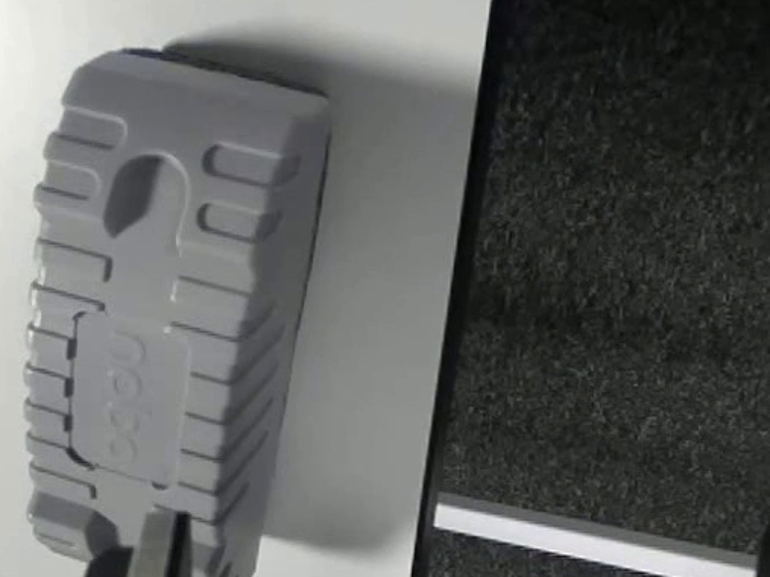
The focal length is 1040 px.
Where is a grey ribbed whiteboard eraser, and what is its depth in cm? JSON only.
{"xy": [187, 143], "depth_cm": 22.1}
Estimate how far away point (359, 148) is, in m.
0.25
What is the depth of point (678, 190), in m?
0.93
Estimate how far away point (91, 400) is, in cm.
24.4
